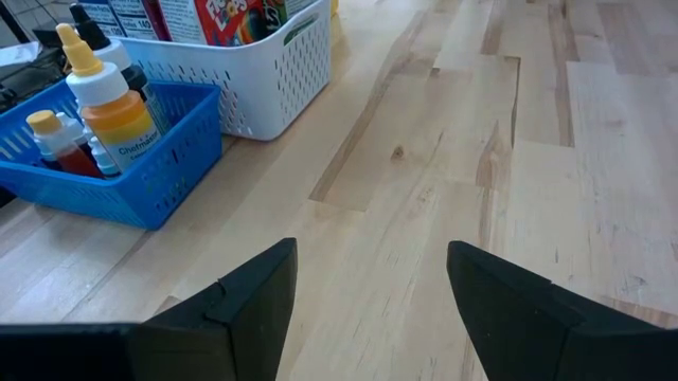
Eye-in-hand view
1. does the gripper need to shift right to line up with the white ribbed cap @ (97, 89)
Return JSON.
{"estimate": false}
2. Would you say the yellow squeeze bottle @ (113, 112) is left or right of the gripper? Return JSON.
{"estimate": "left"}
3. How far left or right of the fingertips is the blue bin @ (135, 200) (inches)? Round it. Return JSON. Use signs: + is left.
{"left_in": 5}
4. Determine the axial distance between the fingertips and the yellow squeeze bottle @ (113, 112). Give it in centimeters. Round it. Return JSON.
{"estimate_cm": 11}
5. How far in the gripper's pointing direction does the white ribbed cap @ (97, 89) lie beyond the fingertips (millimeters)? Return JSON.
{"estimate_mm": 104}
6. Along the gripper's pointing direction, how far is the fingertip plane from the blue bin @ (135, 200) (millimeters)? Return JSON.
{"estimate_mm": 95}
